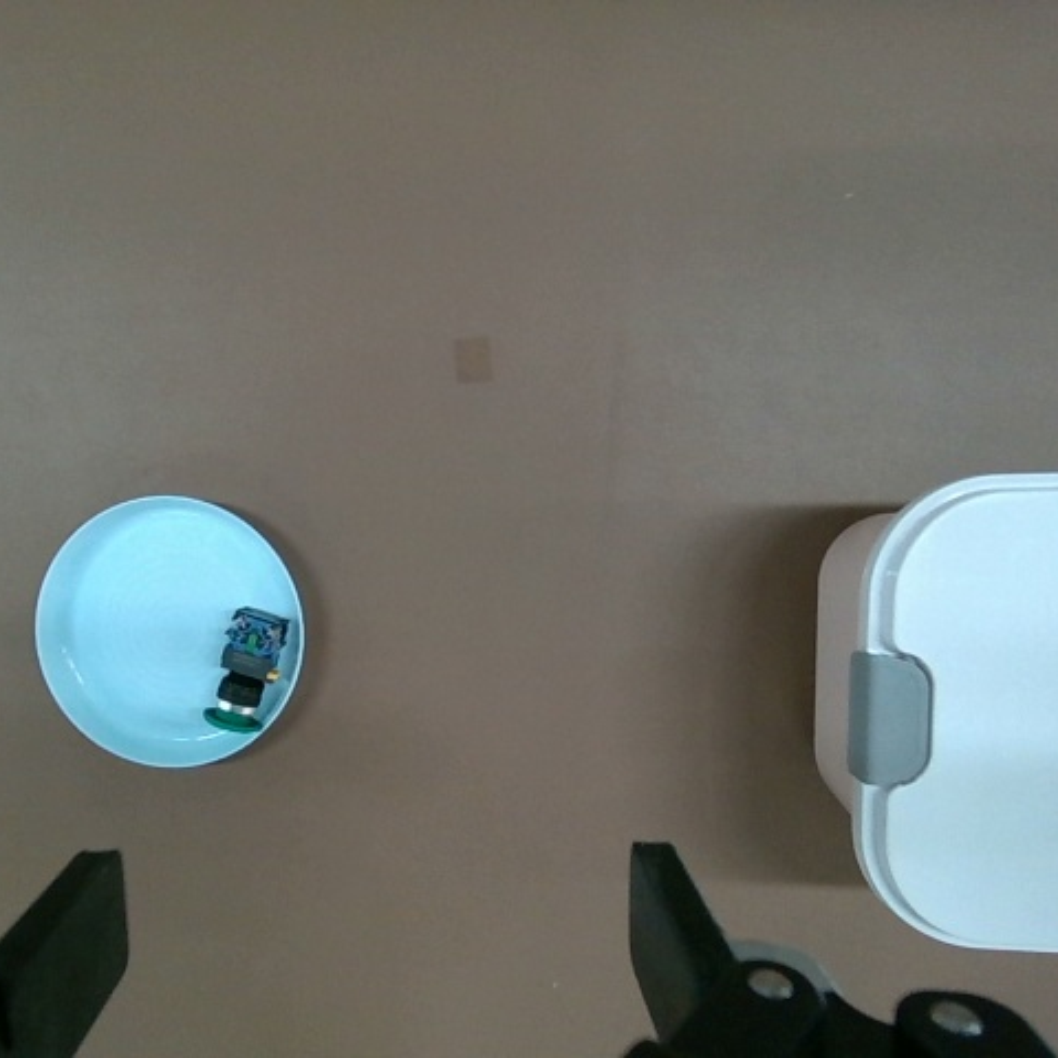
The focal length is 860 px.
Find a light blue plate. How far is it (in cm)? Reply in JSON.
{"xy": [124, 664], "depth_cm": 59.2}
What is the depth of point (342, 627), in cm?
58.5
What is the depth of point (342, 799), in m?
0.591
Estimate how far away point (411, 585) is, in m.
0.580
